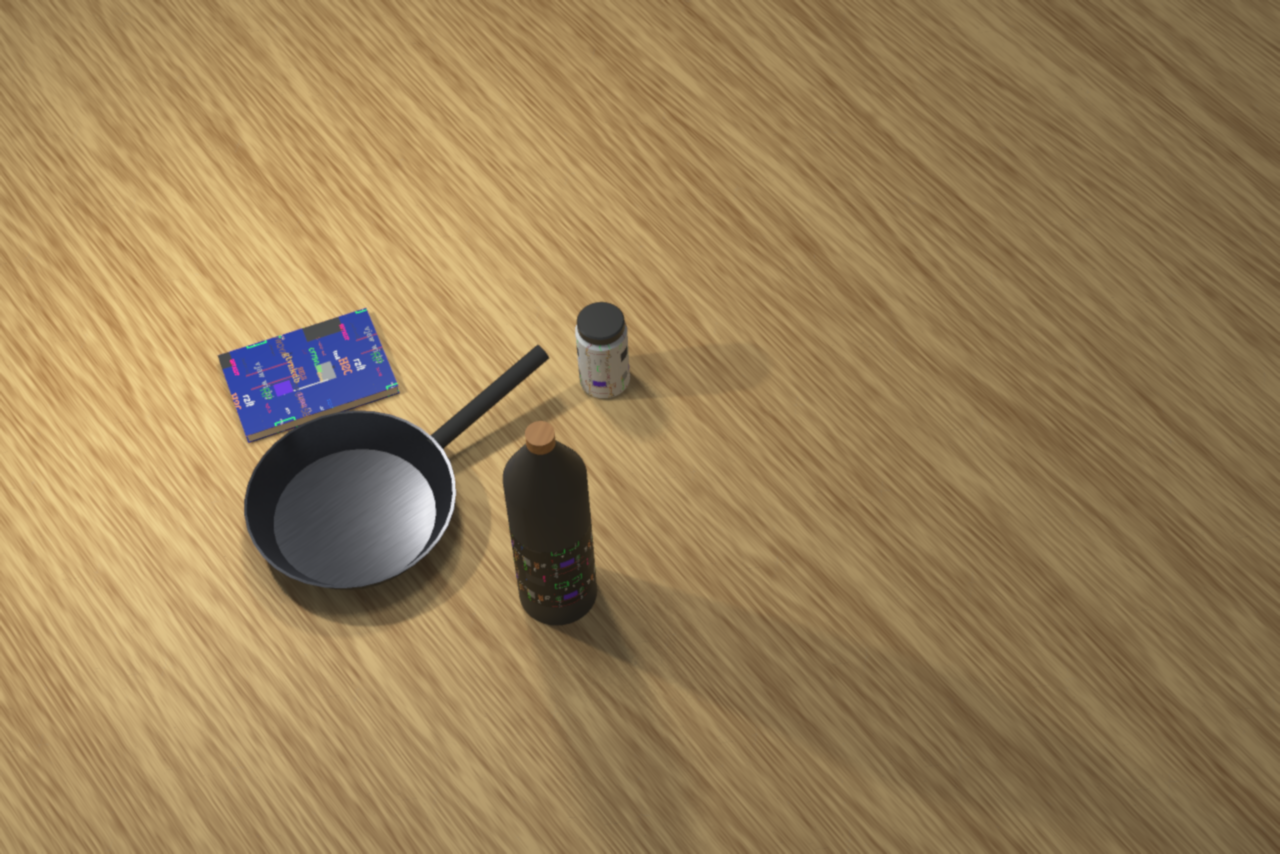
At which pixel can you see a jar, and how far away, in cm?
(602, 350), 249.0 cm

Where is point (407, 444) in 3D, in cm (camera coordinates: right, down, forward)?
(-27.0, 2.0, 251.6)

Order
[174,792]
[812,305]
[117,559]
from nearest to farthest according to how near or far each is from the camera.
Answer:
[174,792] < [117,559] < [812,305]

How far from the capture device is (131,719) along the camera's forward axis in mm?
2347

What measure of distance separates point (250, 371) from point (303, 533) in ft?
0.780

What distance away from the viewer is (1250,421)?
2.529 metres

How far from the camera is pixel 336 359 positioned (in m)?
2.599

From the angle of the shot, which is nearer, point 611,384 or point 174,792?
point 174,792

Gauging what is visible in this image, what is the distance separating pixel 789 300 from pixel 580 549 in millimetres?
519

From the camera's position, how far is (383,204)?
2.758 metres

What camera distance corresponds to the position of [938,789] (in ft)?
7.456

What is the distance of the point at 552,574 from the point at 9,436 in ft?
2.358

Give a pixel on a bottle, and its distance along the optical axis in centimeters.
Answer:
(550, 528), 223.3 centimeters

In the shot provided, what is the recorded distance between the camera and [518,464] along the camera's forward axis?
2.201m

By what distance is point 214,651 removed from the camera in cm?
239.2

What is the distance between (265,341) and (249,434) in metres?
0.137

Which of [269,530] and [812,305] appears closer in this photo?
[269,530]

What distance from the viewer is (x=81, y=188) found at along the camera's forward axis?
2788 millimetres

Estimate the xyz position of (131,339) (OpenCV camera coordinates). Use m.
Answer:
(-0.621, -0.107, 2.645)
